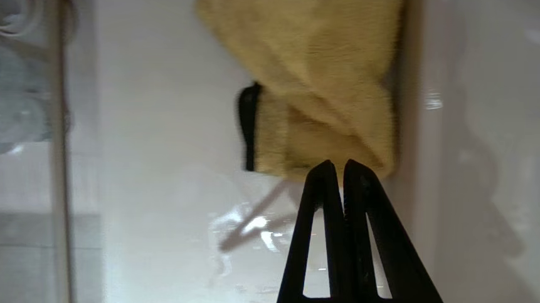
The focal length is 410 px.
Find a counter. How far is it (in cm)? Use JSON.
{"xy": [165, 212], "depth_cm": 31.6}
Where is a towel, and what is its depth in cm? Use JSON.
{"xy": [315, 68], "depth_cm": 25.5}
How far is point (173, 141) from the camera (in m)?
0.31
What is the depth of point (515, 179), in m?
0.34
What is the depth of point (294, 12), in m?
0.24
